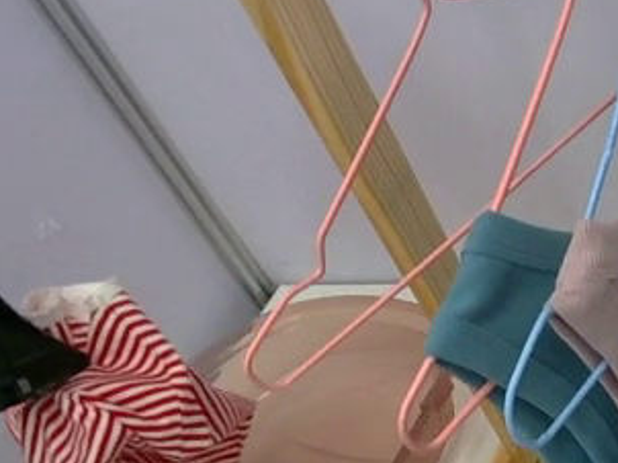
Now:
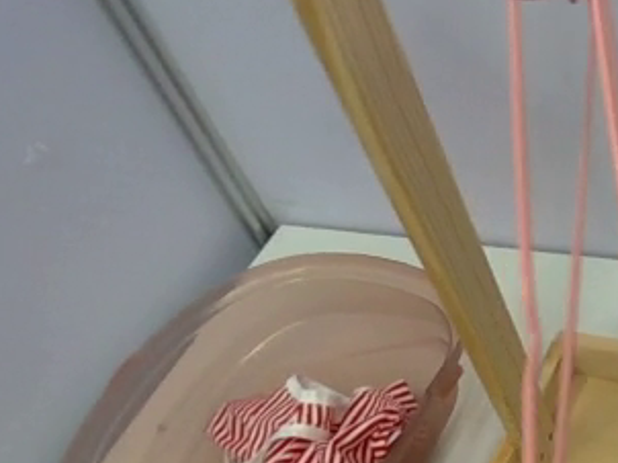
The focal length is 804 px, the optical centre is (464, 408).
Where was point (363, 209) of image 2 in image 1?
[359, 262]
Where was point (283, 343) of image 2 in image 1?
[285, 388]
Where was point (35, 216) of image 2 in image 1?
[47, 286]
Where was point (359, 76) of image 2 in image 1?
[324, 96]
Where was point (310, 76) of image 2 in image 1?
[294, 139]
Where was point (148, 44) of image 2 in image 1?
[145, 125]
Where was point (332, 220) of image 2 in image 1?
[326, 275]
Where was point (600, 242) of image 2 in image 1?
hidden
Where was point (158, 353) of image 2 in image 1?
hidden
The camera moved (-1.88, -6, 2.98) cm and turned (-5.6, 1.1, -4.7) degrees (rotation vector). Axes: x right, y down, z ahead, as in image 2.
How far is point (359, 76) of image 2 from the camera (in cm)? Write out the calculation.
Match in image 1: (324, 96)
Lens distortion: small
Corrected for the turn = (324, 96) rotated by (5.6, -1.1, 4.7) degrees = (332, -11)
Parallax in y = -11 - 76 = -87 px
Pixels from centre = -11 - 408 = -419 px
Depth = (focal length × move down - pixels from centre × move ahead) / parallax = (804 × (-6) - (-419) × 2.98) / (-87) = (-4824 - (-1248.62)) / (-87) = -3575.38 / (-87) = 41.1 cm
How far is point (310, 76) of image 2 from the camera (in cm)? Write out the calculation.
Match in image 1: (294, 139)
Lens distortion: small
Corrected for the turn = (294, 139) rotated by (5.6, -1.1, 4.7) degrees = (298, 33)
Parallax in y = 33 - 76 = -43 px
Pixels from centre = 33 - 408 = -375 px
Depth = (focal length × move down - pixels from centre × move ahead) / parallax = (804 × (-6) - (-375) × 2.98) / (-43) = (-4824 - (-1117.5)) / (-43) = -3706.5 / (-43) = 86.2 cm
